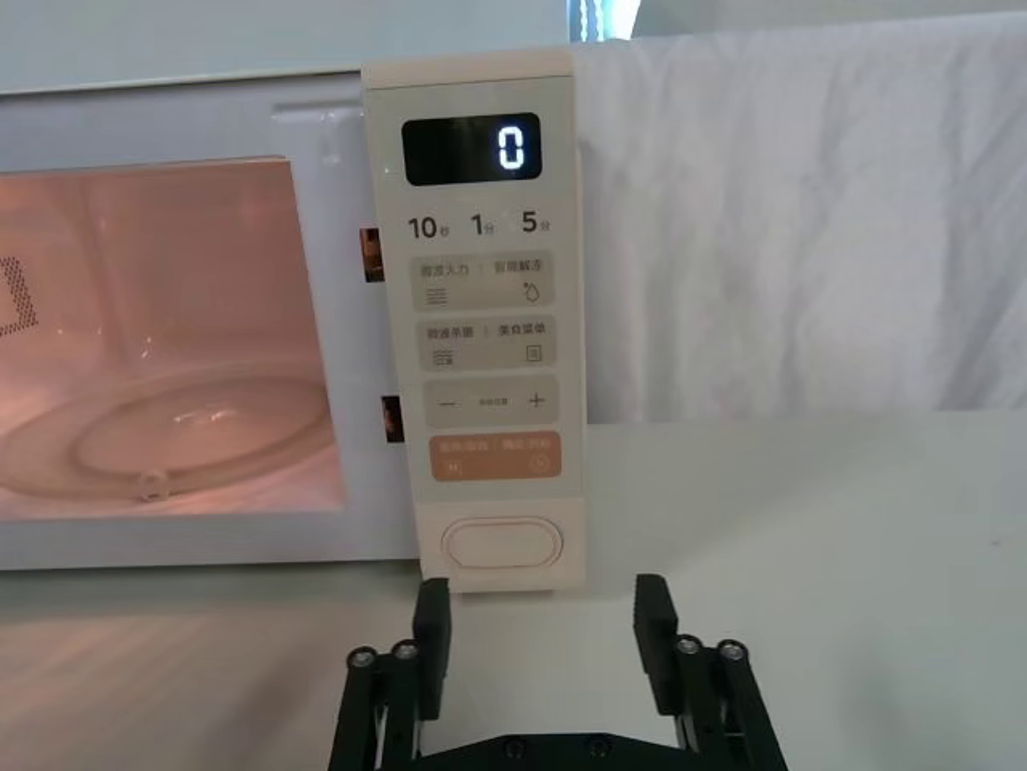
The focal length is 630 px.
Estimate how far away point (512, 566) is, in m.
0.306
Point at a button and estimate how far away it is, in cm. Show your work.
Pixel: (504, 542)
Edge pixels: (442, 545), (562, 541)
Span in pixels = sqrt((562 - 442)^2 + (545 - 541)^2) = 120 px
Real span ≈ 5.7 cm
Depth = focal length * real span / span in pixels = 630 * 5.7 / 120 = 29.9 cm
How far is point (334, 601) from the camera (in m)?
0.329
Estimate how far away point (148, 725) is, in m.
0.262
